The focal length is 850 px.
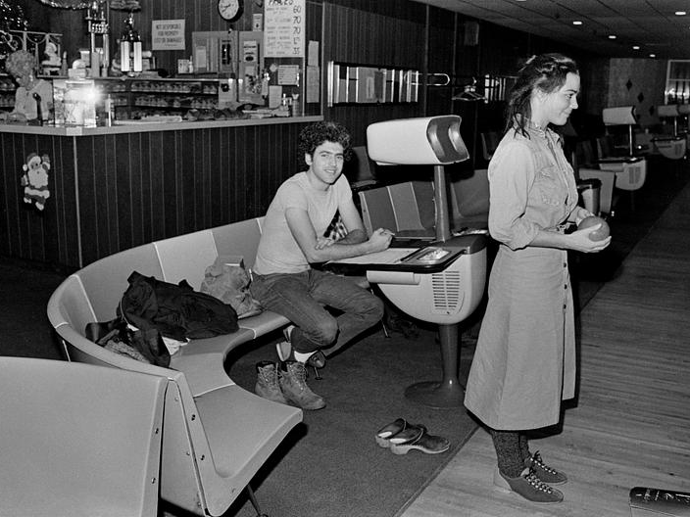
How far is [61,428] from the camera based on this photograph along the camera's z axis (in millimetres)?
2070

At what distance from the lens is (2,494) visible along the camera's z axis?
2.11 m

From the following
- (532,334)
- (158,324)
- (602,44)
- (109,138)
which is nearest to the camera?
(532,334)

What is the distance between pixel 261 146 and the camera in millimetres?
7383

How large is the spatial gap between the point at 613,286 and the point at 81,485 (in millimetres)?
5479

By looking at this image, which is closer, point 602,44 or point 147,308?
point 147,308

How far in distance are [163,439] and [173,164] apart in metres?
4.30

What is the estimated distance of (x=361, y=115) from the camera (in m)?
9.24

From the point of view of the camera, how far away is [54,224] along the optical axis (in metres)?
6.22

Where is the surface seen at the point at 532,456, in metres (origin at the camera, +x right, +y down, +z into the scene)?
(0.74, 0.79, 3.37)

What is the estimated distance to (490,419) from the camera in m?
3.10

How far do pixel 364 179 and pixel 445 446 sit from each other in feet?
13.7

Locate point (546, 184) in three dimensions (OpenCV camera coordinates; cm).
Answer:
(70, -26, 295)

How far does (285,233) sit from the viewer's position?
13.8ft

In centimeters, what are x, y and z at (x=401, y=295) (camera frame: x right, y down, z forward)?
(27, 17, 403)

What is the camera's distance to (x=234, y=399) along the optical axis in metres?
2.98

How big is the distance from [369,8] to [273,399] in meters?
6.21

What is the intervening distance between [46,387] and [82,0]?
7.96m

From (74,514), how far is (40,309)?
3725 mm

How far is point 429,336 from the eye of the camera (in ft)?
17.6

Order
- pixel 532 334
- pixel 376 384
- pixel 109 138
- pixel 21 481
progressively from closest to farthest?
pixel 21 481 → pixel 532 334 → pixel 376 384 → pixel 109 138

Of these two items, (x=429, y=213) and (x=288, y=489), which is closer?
(x=288, y=489)
